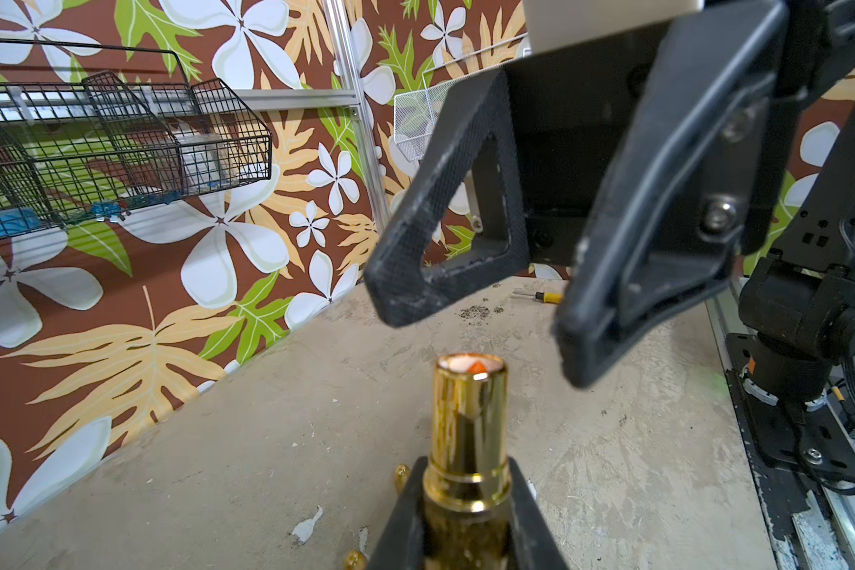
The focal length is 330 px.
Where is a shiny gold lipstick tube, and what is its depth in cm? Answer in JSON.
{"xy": [466, 477], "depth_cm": 6.7}
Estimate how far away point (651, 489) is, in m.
0.307
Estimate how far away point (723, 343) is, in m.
0.460
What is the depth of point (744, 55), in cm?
6.2
